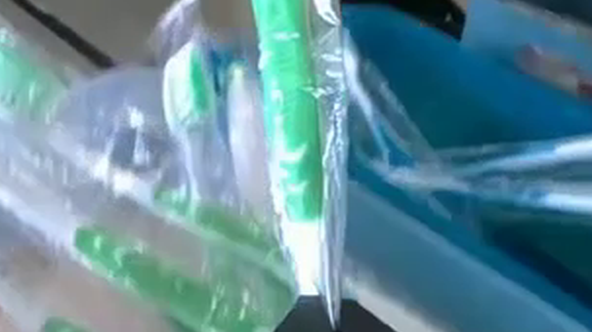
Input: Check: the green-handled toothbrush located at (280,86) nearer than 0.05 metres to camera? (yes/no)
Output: no
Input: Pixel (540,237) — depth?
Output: 0.290 metres
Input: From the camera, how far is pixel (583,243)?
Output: 0.277 metres
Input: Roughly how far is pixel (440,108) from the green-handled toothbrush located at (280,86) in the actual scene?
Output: 0.217 metres
